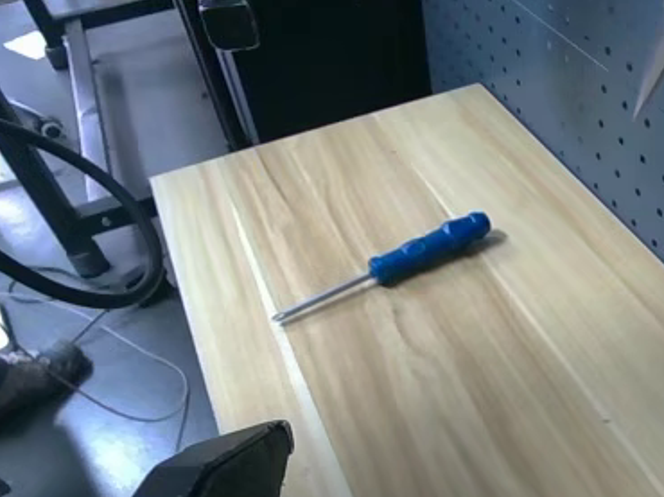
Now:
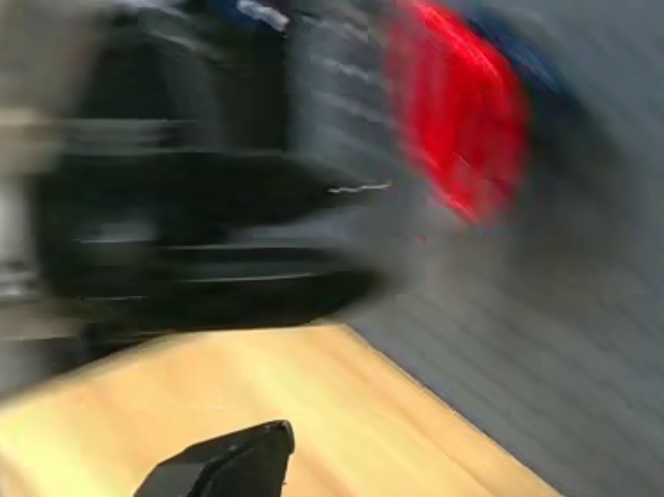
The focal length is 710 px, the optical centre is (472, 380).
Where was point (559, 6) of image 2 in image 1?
out of view
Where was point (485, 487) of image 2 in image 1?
[644, 308]
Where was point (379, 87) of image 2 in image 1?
out of view
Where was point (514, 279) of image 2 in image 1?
out of view
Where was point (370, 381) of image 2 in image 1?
[532, 183]
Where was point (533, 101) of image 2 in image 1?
out of view
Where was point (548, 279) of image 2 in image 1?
out of view
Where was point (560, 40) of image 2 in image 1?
out of view
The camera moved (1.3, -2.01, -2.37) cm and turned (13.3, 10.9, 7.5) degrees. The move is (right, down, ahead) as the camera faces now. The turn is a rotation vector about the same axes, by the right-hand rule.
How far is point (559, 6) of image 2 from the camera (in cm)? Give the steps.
Same point in image 1: out of view, so can't triangulate
Depth by eye ≈ 29.1 cm
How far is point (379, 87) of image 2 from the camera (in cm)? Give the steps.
Same point in image 1: out of view, so can't triangulate
Depth by eye ≈ 42.6 cm
